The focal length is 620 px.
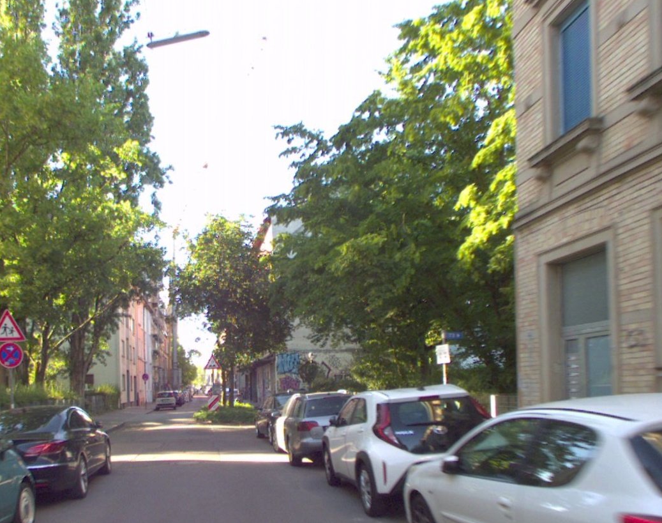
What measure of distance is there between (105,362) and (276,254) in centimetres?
1563

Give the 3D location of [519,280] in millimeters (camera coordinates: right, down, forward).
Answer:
(3148, 415, 12050)

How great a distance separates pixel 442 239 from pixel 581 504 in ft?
49.7

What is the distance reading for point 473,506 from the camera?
469cm

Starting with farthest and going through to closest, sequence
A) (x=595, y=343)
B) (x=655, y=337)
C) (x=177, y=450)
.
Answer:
(x=177, y=450)
(x=595, y=343)
(x=655, y=337)

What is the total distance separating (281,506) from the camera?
771cm

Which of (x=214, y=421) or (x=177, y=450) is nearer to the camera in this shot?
(x=177, y=450)

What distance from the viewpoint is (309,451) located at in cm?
1161

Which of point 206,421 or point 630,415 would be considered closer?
point 630,415

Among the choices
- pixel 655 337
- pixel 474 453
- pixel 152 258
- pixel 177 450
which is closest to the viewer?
pixel 474 453

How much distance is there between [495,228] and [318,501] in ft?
26.5

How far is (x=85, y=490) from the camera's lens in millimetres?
8271

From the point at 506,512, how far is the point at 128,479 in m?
7.52

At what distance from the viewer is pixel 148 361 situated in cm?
7102

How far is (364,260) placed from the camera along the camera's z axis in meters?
14.9

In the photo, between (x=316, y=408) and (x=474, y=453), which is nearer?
(x=474, y=453)

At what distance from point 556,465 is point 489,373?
14388 mm

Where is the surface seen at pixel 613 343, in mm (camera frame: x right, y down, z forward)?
(3709, 1191, 9479)

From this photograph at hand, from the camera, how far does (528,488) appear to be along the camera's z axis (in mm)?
4118

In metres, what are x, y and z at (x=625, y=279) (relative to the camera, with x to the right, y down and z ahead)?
(3.72, 0.33, 9.34)

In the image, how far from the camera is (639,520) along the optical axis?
10.7ft

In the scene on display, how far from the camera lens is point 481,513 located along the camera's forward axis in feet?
15.1

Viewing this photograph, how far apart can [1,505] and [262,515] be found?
303 centimetres
